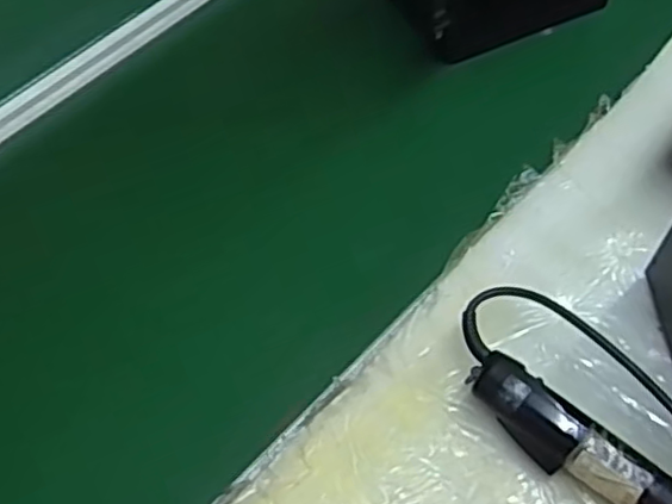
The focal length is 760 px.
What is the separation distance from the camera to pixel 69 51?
0.798 m

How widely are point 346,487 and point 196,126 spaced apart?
440mm

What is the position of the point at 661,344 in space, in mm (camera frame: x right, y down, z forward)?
(244, 70, 563)

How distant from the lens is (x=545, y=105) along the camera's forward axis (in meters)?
0.735

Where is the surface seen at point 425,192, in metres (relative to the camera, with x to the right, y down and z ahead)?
(0.090, -0.058, 0.767)

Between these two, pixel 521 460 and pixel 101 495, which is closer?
pixel 521 460

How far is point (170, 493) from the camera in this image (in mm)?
800

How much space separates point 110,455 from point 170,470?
66 mm

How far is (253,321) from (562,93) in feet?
1.285

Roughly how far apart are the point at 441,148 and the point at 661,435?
0.351 meters

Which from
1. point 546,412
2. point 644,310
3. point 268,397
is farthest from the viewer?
point 268,397

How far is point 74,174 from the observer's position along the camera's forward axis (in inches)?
30.62

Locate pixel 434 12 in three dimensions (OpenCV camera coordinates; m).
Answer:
(0.084, -0.203, 0.673)

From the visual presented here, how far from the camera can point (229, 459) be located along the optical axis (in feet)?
2.680

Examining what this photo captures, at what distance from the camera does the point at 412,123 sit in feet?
2.501

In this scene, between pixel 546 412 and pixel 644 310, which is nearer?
pixel 546 412

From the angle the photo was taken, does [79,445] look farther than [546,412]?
Yes

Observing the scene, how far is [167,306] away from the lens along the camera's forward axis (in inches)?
32.34

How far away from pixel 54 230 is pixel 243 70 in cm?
25.2

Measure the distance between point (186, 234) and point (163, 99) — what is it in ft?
0.458

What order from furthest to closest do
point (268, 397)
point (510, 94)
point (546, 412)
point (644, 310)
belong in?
point (268, 397), point (510, 94), point (644, 310), point (546, 412)

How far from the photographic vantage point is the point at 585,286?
590 mm

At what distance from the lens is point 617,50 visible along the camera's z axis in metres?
0.760
